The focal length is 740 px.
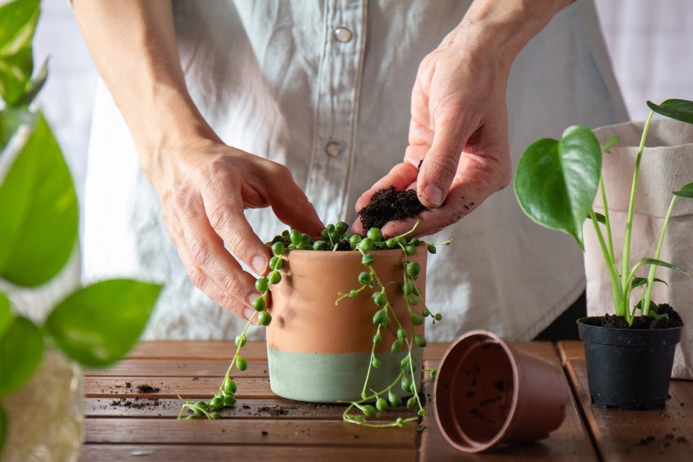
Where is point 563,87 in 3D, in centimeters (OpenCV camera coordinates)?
(39, -26, 134)

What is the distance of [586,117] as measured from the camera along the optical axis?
1368 mm

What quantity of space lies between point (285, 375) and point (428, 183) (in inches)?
10.3

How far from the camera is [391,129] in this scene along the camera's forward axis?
1.23 m

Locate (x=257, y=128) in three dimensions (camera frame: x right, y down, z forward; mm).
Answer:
(-150, -174, 1245)

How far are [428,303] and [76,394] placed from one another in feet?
2.93

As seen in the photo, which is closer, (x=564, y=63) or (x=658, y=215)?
(x=658, y=215)

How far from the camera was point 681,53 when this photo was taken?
3082mm

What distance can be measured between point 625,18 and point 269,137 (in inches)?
93.9

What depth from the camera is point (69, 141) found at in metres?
2.93

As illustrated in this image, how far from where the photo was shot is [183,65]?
1.28 metres

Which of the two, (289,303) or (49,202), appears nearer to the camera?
(49,202)

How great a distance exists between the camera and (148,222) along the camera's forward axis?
4.27 feet

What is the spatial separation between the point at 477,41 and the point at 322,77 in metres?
0.32

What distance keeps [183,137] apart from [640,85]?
2.64m

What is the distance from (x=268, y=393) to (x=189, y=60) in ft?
2.24

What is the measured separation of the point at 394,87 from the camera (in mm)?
1224

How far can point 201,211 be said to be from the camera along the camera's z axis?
878 mm

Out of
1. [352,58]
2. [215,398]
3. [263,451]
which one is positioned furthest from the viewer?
[352,58]

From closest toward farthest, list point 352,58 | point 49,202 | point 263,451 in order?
1. point 49,202
2. point 263,451
3. point 352,58

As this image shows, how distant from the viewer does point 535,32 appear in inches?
42.6

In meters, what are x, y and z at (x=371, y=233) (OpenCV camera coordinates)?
(0.03, 0.00, 0.75)

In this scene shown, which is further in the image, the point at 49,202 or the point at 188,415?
the point at 188,415
